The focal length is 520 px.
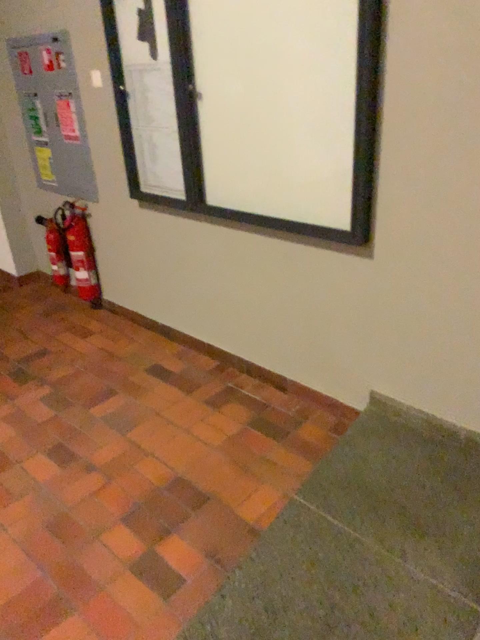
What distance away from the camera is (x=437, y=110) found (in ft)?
5.47

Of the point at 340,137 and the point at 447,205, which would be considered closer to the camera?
the point at 447,205

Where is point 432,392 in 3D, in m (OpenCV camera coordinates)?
(0.76, 0.31, 2.07)

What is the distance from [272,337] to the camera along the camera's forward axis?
8.60ft

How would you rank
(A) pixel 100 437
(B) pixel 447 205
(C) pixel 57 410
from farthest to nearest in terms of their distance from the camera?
(C) pixel 57 410 > (A) pixel 100 437 > (B) pixel 447 205

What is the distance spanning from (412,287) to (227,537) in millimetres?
1141

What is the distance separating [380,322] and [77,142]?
2234 mm

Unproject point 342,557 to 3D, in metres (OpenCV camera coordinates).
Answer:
(0.32, 0.75, 1.61)

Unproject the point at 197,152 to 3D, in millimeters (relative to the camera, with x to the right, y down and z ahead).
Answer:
(-197, -762, 2490)

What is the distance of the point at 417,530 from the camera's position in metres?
1.68

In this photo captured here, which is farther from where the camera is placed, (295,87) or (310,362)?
(310,362)

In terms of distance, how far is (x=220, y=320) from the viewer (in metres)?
2.87

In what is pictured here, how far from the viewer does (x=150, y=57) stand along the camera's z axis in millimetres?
2502

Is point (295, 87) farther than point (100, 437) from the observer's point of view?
No

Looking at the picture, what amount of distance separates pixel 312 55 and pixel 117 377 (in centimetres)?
189

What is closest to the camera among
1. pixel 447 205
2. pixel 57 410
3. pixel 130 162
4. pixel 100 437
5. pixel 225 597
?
pixel 225 597

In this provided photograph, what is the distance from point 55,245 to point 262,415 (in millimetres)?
2111

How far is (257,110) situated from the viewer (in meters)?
2.18

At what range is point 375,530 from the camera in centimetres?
169

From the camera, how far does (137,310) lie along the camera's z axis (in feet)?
11.3

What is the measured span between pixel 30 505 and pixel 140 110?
6.37 ft

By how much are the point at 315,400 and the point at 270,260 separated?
713 mm

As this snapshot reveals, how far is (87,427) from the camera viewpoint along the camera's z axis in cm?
252
